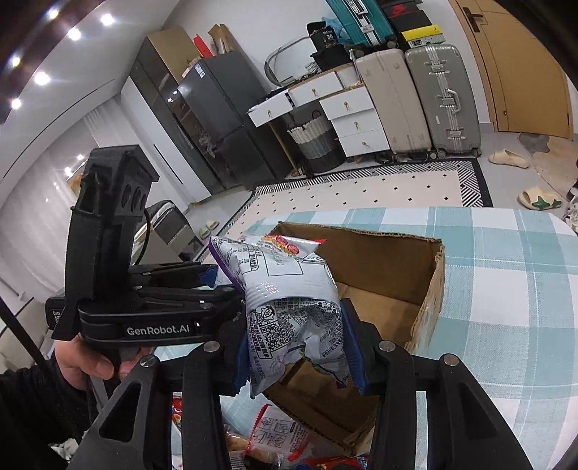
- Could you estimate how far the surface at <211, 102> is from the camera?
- 1.62 meters
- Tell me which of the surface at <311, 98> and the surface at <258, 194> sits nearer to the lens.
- The surface at <311, 98>
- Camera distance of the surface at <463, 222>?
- 0.25 meters
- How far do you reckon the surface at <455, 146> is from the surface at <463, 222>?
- 1.29 meters
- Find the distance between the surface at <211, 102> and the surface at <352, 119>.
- 1.31 meters
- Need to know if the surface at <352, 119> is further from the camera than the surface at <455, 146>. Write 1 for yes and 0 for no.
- 1
